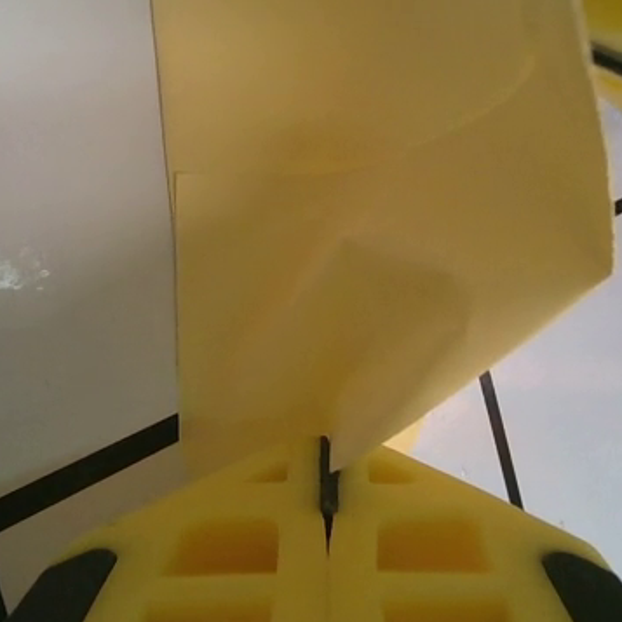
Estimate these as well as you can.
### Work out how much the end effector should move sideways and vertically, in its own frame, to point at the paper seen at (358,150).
Right 0.2 inches and up 1.1 inches

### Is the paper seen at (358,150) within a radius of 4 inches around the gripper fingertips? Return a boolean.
True

